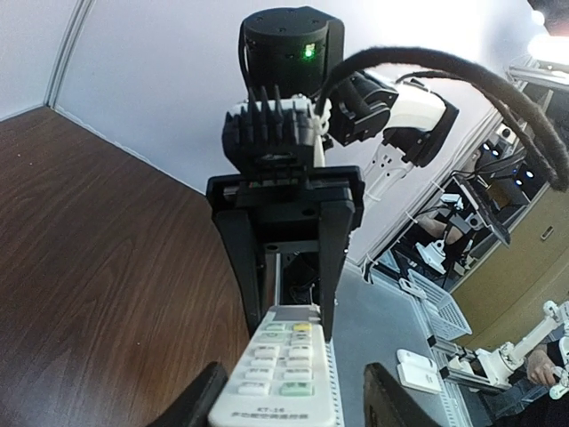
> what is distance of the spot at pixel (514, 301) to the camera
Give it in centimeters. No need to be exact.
Approximately 215 centimeters.
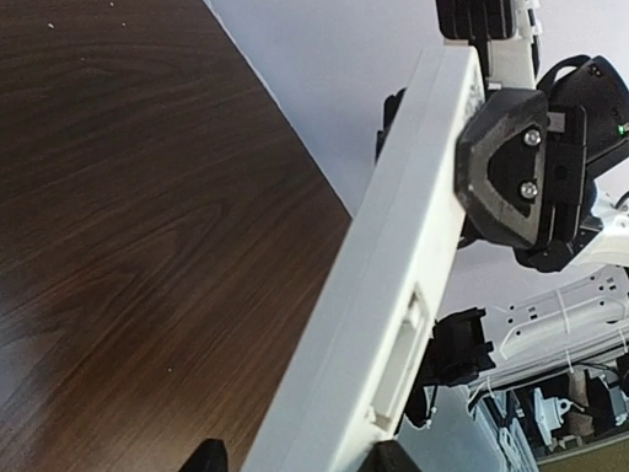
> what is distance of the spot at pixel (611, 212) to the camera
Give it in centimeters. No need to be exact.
Approximately 28 centimeters.
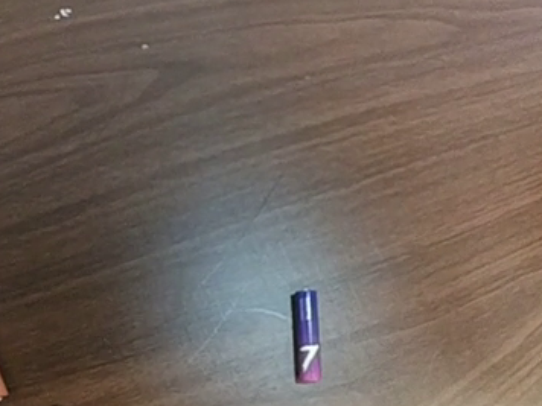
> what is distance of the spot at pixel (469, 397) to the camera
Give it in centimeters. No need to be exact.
Approximately 24 centimeters.
